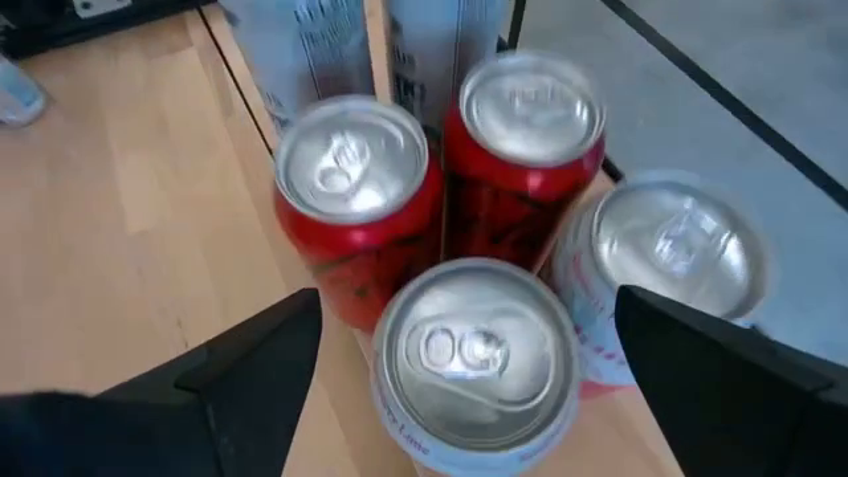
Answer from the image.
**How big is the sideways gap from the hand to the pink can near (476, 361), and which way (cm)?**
0.4 centimetres to the right

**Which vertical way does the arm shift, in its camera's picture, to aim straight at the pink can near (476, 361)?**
Down

